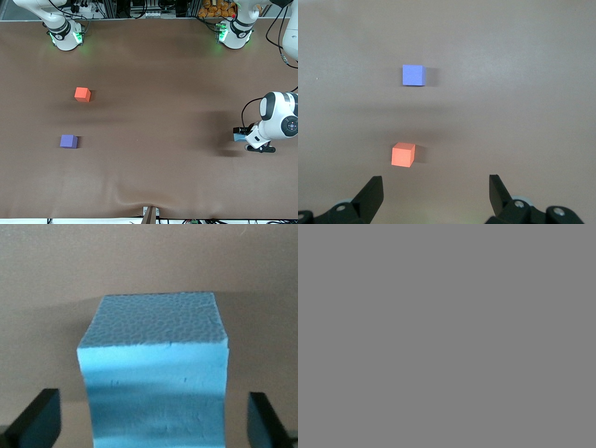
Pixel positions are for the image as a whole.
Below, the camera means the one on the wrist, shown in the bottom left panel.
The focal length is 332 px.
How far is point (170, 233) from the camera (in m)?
0.16
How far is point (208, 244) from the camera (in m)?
0.17
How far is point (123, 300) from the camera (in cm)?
16.7
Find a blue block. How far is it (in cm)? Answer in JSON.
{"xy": [155, 369], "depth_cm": 12.1}
